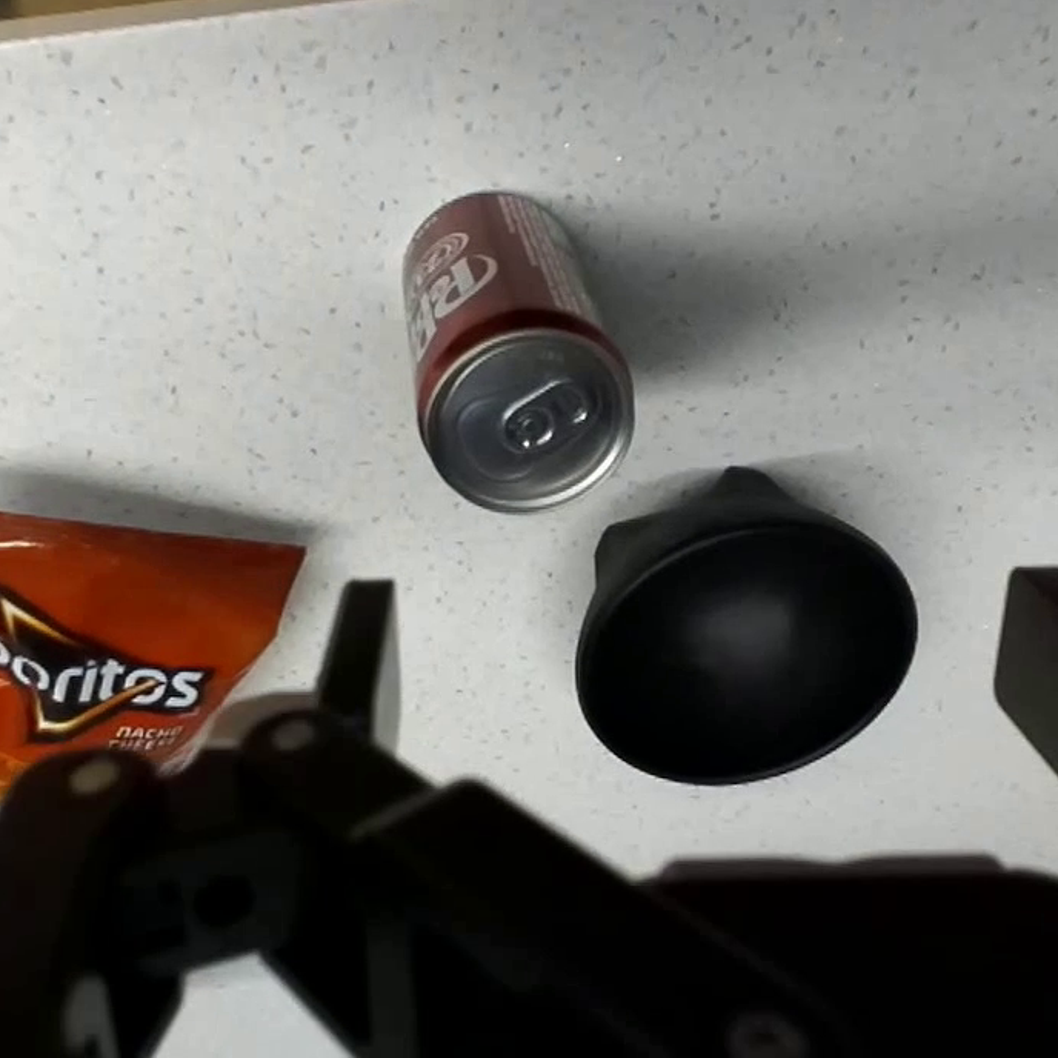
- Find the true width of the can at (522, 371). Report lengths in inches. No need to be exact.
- 2 inches.
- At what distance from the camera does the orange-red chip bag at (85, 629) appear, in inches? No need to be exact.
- 15 inches.
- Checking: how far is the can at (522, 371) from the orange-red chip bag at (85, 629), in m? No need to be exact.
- 0.19 meters.
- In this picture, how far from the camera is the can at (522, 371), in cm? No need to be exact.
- 28 centimeters.
